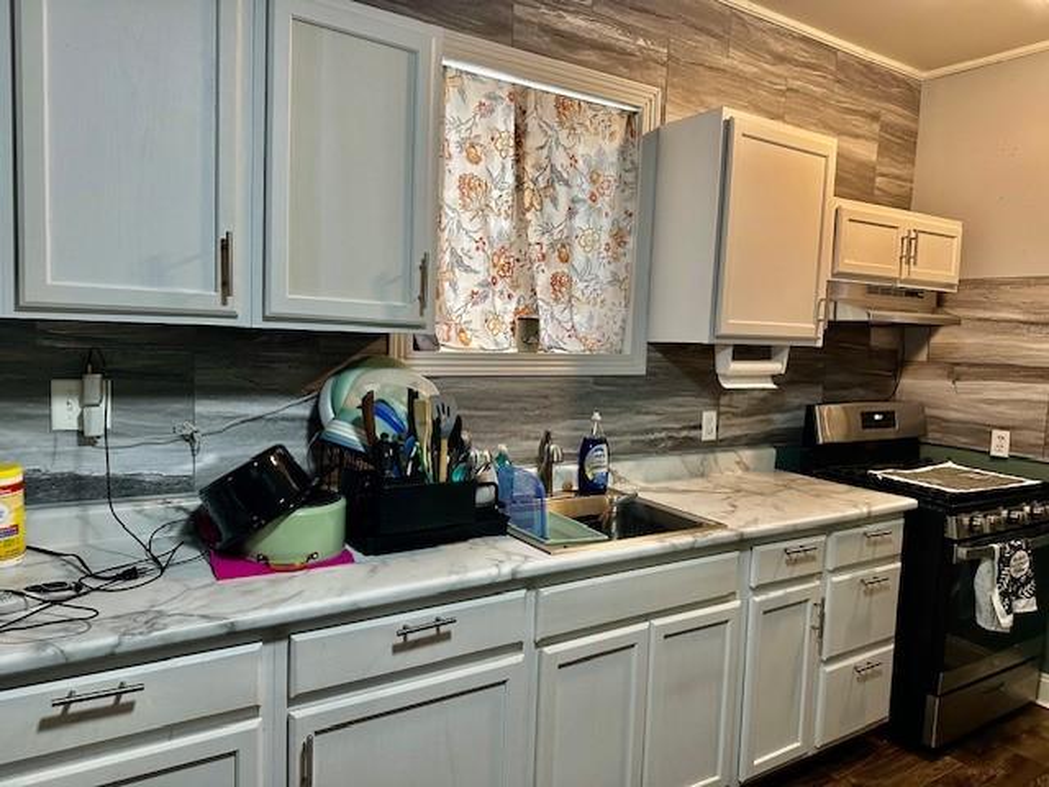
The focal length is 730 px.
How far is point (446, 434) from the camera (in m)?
1.91
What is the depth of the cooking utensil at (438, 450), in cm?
183.5
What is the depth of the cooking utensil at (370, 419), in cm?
180.4
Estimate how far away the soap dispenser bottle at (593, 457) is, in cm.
237.7
